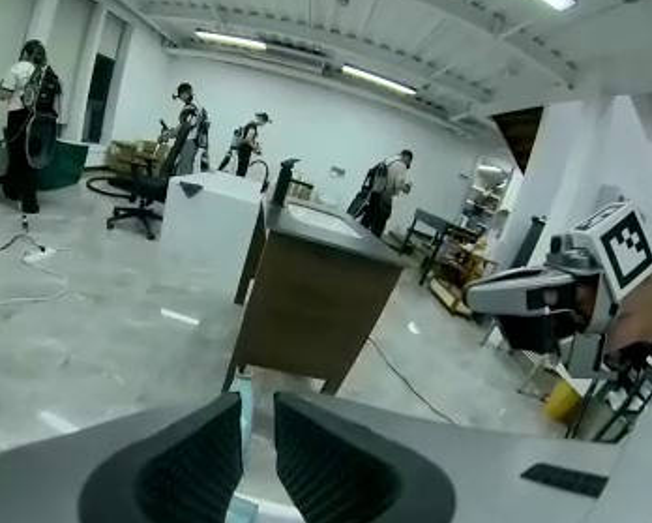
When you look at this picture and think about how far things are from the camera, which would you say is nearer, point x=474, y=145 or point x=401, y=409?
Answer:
I'd say point x=401, y=409.
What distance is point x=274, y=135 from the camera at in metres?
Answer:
About 5.05 m.
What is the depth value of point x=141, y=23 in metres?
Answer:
Its depth is about 3.15 m.
